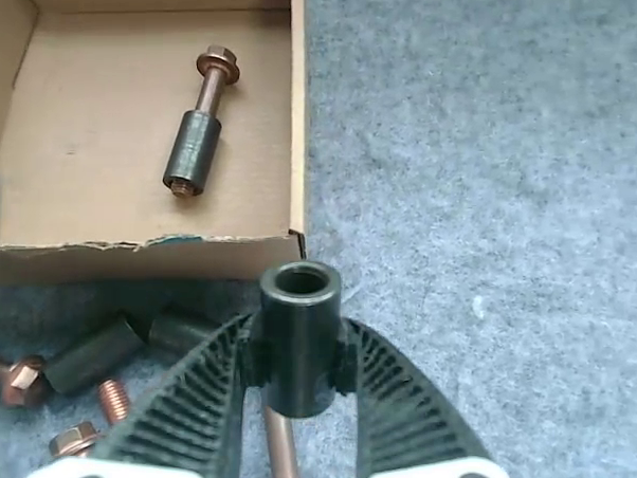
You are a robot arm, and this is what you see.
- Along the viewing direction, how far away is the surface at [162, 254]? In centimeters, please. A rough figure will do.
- 17 centimeters
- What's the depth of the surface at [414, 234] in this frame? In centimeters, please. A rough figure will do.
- 21 centimeters
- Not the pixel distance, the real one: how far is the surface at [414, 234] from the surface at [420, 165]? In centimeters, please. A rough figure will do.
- 3 centimeters
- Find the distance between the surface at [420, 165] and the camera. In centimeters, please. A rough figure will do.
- 22 centimeters
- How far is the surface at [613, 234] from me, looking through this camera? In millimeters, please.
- 208 millimeters
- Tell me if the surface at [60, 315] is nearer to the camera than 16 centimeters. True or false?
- false
